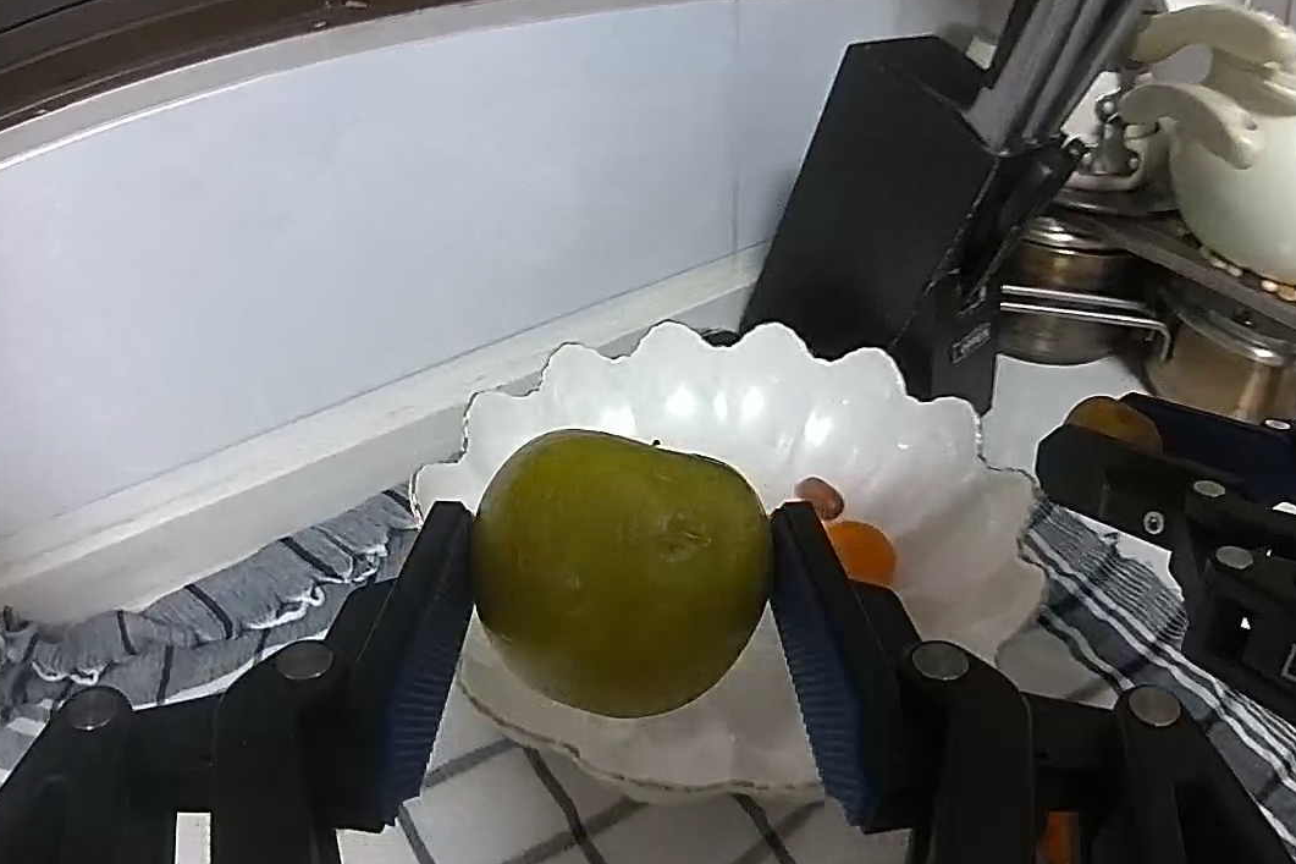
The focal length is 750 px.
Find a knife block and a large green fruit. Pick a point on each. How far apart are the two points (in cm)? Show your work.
Knife block: pixel (897, 177), depth: about 36.6 cm
Large green fruit: pixel (618, 557), depth: about 9.5 cm
Gap across the image: about 18.0 cm
Depth gap = 36.6 - 9.5 = 27.1 cm
Distance = sqrt(gap across the image^2 + depth gap^2) = sqrt(18.0^2 + 27.1^2) = 32.5 cm
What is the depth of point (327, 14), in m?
0.38
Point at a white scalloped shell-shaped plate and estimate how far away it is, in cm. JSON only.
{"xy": [788, 414], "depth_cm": 41.7}
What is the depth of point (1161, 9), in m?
0.38
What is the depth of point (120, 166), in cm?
27.9
